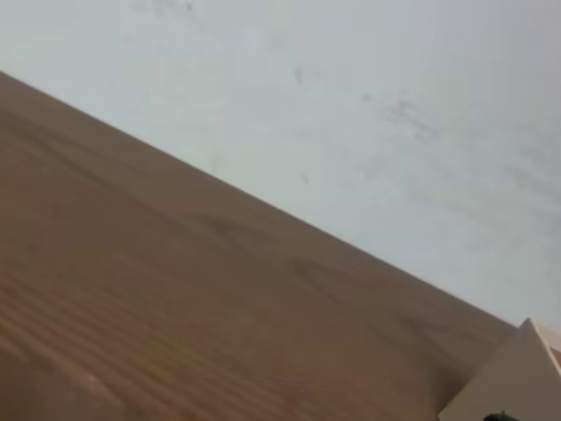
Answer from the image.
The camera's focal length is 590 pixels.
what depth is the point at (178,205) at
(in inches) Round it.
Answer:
approx. 21 inches
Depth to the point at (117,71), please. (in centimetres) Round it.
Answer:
approx. 60 centimetres
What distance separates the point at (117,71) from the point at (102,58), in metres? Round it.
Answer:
approx. 0.02 metres
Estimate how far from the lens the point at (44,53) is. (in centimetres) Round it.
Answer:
approx. 59 centimetres
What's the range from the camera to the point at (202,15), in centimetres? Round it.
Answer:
approx. 57 centimetres
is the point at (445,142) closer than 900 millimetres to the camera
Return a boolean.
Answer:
true
